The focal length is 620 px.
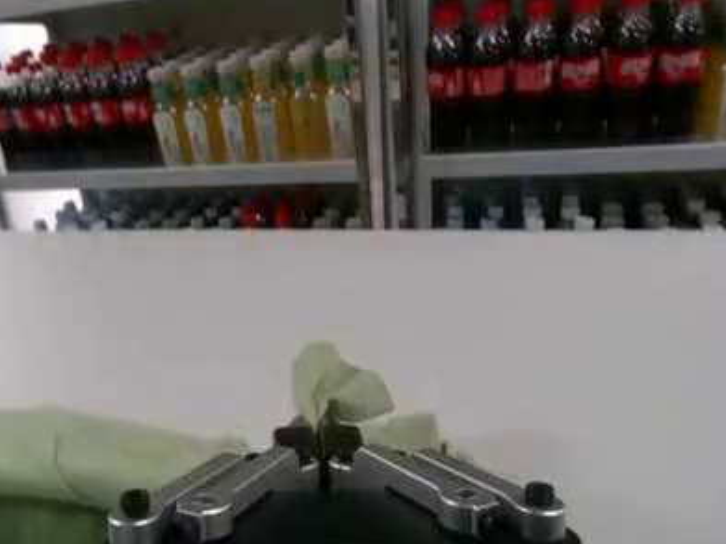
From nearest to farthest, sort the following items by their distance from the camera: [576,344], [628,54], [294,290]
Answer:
[576,344]
[294,290]
[628,54]

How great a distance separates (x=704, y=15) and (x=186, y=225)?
1.060m

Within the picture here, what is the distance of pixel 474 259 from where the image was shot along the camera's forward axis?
555mm

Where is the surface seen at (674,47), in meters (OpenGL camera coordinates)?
(0.464, 0.335, -0.985)

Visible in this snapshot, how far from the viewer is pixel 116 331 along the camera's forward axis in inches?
19.20

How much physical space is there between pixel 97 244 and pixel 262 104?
0.569 meters

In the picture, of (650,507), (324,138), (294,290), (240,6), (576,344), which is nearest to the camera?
(650,507)

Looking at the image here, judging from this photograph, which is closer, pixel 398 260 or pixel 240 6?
pixel 398 260

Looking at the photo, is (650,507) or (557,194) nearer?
(650,507)

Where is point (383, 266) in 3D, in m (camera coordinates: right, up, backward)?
(0.017, 0.004, -0.555)

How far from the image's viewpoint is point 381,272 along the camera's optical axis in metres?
0.547

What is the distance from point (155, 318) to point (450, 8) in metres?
0.805

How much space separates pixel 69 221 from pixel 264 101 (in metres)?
0.685

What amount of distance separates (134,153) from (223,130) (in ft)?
0.738

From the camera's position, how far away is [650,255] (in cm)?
53.4

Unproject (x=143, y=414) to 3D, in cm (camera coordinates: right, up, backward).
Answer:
(-14.2, -9.3, -38.3)

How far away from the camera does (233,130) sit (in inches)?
46.79

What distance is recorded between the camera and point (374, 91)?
0.996 metres

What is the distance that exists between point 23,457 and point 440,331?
0.283 meters

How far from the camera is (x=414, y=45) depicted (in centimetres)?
106.8

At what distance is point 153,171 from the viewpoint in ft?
4.048

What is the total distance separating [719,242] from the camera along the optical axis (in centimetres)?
54.4

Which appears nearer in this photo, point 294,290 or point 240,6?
point 294,290
